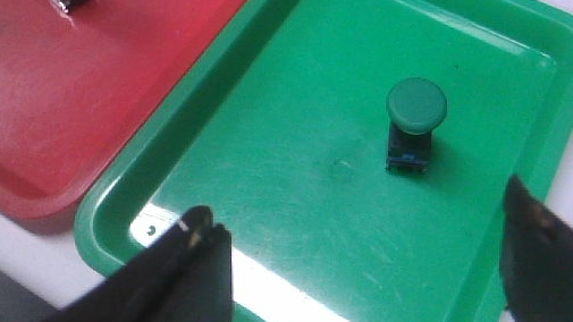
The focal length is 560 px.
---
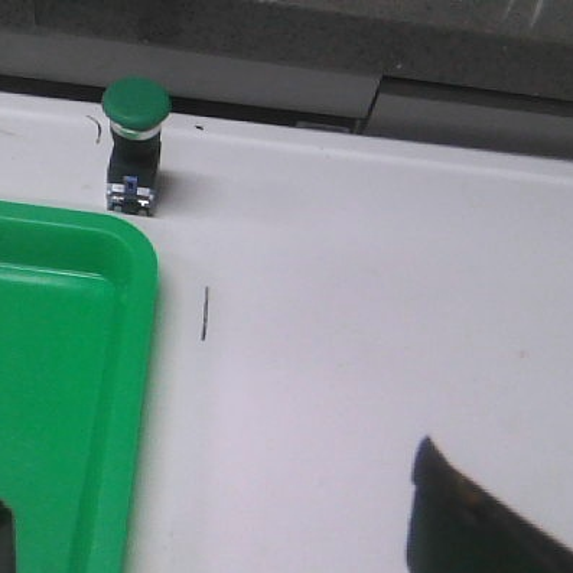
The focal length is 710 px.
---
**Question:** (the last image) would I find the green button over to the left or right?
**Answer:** Left

